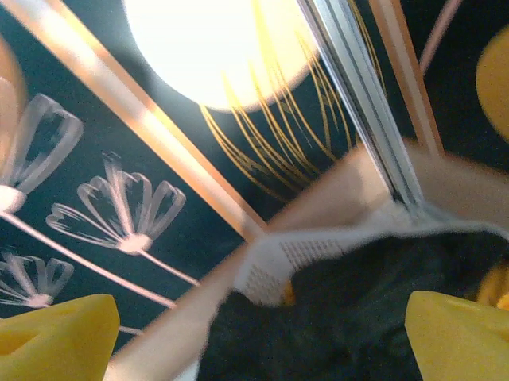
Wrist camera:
The lateral move that lines the hand up with the black cloth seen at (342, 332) is 8.0cm right.
The approach depth from the fingertips to the black cloth is about 13.6cm.
As shown by the wrist cam, the gripper reaches the black cloth in aim by moving down.
